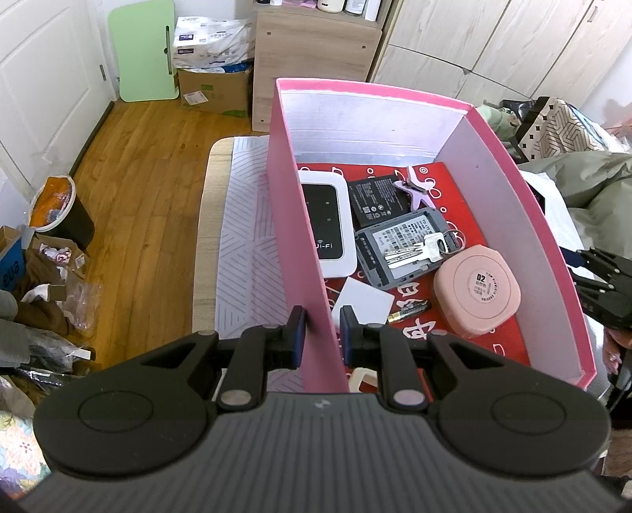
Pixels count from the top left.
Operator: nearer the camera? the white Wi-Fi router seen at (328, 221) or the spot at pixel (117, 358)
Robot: The nearer one is the white Wi-Fi router seen at (328, 221).
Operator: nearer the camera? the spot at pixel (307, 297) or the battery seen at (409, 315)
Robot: The nearer one is the spot at pixel (307, 297).
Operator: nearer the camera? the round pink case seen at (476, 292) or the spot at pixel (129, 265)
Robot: The nearer one is the round pink case seen at (476, 292).
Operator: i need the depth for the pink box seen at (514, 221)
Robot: Estimated at 23.0 centimeters.
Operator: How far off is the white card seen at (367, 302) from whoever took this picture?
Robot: It's roughly 21.7 centimeters from the lens.
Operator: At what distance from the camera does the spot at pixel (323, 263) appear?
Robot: That's 23.7 centimeters.
